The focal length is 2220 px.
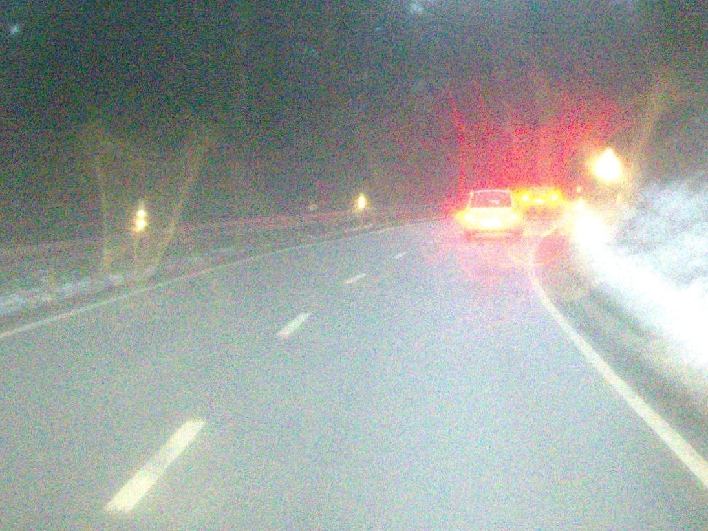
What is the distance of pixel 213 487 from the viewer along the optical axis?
11457 millimetres

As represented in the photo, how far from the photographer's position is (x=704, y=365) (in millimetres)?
18915

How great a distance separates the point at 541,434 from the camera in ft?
45.3

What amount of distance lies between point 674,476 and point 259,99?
171 feet

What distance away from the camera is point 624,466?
12.4 m

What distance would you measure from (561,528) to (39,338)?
13571 mm

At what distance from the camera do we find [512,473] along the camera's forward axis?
39.4 feet

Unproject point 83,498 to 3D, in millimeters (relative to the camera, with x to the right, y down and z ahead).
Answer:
(-1311, 1124, 10833)

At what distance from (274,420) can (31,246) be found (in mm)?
29909

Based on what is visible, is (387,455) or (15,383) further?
(15,383)

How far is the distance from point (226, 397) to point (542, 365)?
3.72m

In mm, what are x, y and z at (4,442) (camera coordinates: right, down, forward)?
(-2064, 1037, 13201)

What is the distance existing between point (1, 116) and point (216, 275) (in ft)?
23.1

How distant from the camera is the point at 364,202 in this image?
78194 millimetres

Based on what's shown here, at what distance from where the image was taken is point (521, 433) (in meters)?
14.0

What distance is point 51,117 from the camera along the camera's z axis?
43.7 meters

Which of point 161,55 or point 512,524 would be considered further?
point 161,55

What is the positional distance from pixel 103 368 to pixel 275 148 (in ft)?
150

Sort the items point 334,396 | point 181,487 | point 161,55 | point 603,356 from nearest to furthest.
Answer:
point 181,487 → point 334,396 → point 603,356 → point 161,55

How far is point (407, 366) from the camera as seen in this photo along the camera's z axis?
19184mm

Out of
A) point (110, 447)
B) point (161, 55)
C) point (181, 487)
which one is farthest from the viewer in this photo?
point (161, 55)

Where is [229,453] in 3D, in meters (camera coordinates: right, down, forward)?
(-0.72, 1.07, 12.77)

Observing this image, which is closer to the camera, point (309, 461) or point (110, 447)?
point (309, 461)
